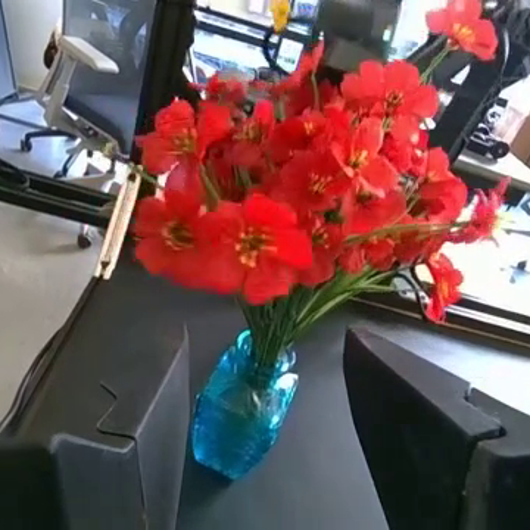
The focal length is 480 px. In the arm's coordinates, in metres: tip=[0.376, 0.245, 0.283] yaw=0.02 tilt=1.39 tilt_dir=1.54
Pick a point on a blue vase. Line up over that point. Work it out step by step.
Blue vase: pixel (237, 412)
Where the gripper would land: below the picture
Gap right in the picture ≈ 0.038 m
Gap up in the picture ≈ 0.160 m
Picture right, in the arm's axes = (cos(yaw), sin(yaw)) = (cos(0.02), sin(0.02)) = (1.000, 0.020)
Picture up, in the arm's axes = (-sin(yaw), cos(yaw)) = (-0.020, 1.000)
Move = gap right * picture right + gap up * picture up = 0.038 * (1.000, 0.020) + 0.160 * (-0.020, 1.000) = (0.035, 0.161) m
Goal = tip + move = (0.376, 0.245) + (0.035, 0.161) = (0.411, 0.406) m
Distance to move = sqrt(0.035^2 + 0.161^2) = 0.165 m
Already lined up (within 0.02 m)? 0.165 >= 0.02, so no
